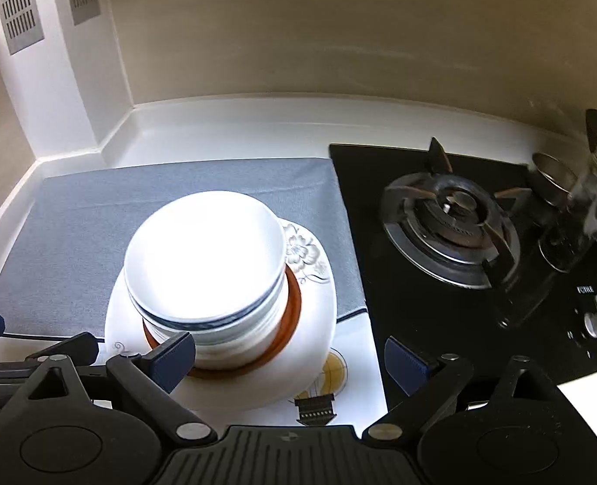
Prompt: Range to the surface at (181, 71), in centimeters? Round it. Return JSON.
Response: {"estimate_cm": 50}

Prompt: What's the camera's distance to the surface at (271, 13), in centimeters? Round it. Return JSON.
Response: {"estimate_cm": 43}

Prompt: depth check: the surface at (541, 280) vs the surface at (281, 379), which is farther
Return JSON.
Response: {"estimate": "surface at (541, 280)"}

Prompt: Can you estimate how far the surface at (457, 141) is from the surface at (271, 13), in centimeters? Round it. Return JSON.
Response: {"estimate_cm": 41}

